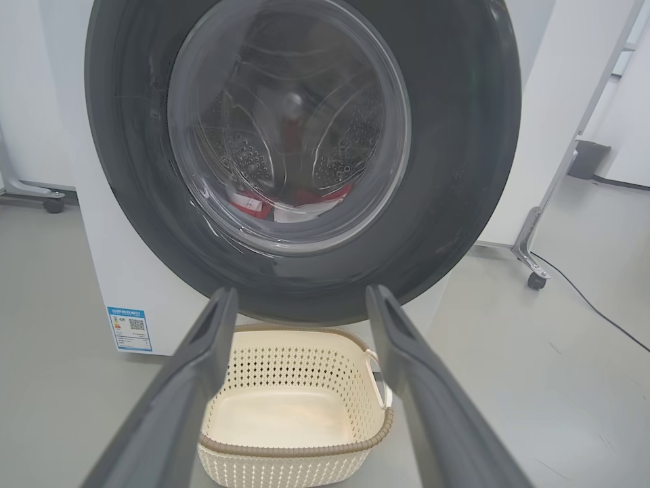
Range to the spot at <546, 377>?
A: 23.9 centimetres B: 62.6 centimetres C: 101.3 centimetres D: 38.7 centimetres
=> B
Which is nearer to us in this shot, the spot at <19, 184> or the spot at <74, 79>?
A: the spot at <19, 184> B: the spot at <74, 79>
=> B
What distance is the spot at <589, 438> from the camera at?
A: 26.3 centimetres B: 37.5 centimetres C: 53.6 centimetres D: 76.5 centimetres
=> C
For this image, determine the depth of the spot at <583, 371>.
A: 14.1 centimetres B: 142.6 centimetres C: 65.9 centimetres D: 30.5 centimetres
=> C
